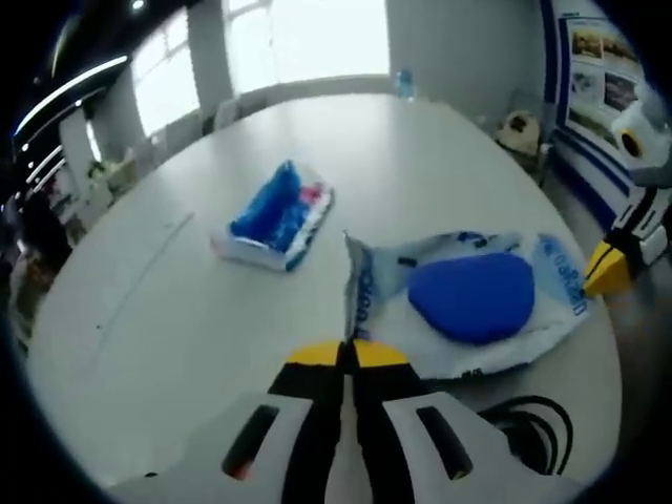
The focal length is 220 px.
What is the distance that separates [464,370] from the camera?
4.11 inches

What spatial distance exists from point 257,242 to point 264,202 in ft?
0.185

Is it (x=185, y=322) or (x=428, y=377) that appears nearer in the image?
(x=428, y=377)

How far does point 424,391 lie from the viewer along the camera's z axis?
0.063m

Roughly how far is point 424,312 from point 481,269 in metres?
0.061

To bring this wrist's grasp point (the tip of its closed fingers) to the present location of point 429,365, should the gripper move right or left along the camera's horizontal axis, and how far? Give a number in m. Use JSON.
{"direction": "right", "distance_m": 0.052}

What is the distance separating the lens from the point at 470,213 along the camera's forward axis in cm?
23.1

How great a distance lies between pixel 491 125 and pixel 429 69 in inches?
29.19

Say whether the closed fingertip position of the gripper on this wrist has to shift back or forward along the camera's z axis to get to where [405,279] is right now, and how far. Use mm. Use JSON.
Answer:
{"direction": "forward", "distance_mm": 31}

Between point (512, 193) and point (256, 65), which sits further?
point (256, 65)

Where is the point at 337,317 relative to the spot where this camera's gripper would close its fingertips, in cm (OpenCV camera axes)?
(-0.3, 0.1, 3.0)

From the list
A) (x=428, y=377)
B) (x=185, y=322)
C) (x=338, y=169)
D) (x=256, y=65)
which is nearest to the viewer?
(x=428, y=377)

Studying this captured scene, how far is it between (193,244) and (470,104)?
226.6 cm

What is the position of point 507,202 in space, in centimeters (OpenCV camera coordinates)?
(22.7, -6.1, 24.7)

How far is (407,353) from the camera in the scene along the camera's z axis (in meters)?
0.119

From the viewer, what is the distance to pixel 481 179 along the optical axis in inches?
11.61

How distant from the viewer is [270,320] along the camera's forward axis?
0.154 meters

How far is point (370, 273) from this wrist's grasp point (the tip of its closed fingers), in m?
0.051

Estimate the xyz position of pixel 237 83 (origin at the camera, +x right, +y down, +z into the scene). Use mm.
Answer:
(-1230, -1861, 1826)

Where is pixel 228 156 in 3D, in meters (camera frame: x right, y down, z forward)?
(-0.294, -0.224, 0.474)

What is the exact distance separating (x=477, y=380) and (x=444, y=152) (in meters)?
0.398

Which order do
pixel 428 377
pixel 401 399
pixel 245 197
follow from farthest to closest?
pixel 245 197, pixel 428 377, pixel 401 399

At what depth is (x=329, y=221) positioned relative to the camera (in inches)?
9.34

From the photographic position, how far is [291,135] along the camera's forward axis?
531 mm

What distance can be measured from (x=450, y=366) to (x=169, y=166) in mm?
912

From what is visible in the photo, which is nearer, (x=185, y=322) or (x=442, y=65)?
(x=185, y=322)

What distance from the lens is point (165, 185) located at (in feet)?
1.396
